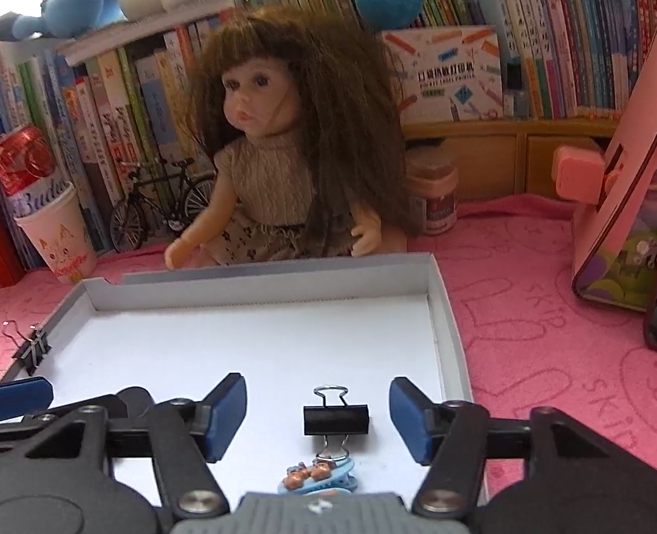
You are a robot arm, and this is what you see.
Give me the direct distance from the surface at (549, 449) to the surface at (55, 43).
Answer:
About 58.6 cm.
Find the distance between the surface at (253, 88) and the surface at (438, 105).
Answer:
Just about 18.9 cm.
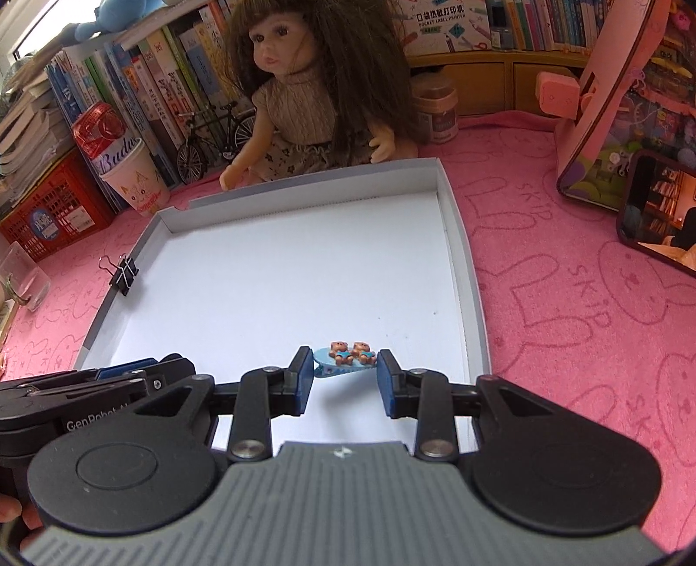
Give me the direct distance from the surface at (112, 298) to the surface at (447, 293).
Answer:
About 29.2 cm.
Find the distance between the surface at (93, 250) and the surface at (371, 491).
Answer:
Just about 53.9 cm.
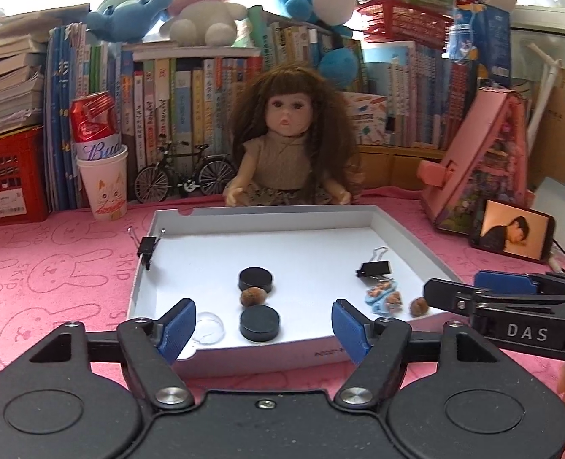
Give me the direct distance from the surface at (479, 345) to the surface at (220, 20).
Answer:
About 56.4 cm.
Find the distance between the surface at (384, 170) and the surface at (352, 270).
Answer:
Just about 32.3 cm.
